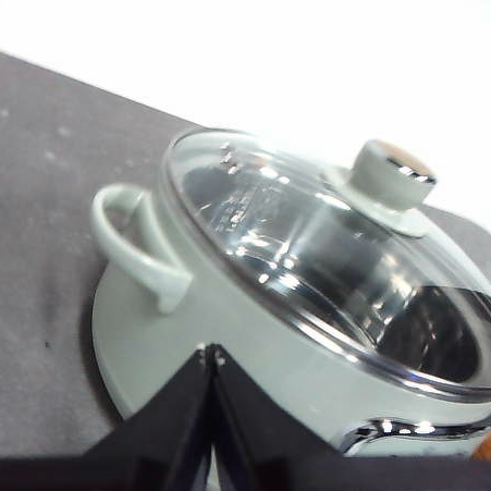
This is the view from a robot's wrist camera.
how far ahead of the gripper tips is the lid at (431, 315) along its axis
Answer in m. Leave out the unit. 0.201
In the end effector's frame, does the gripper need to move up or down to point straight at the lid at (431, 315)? down
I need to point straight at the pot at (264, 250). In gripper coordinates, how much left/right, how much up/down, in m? right by 0.042 and down by 0.056
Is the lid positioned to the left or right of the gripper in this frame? right
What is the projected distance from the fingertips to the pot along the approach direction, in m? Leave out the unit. 0.251
